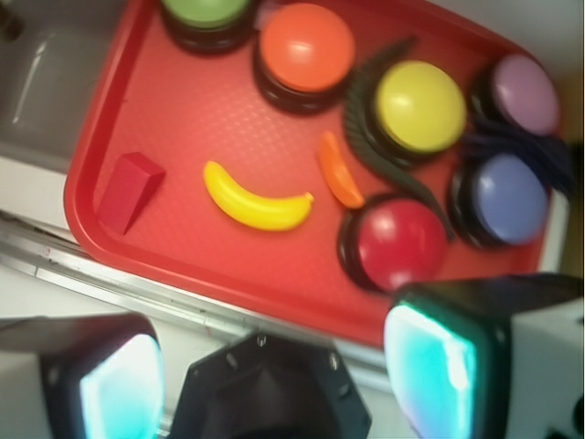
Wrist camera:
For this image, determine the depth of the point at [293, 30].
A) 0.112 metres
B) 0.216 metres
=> B
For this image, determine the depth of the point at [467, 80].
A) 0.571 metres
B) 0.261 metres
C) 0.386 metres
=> B
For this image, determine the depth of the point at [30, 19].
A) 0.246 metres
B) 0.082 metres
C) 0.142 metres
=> A
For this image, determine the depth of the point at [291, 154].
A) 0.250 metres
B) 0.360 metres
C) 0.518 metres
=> A
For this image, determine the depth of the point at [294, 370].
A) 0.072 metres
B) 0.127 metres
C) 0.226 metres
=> C
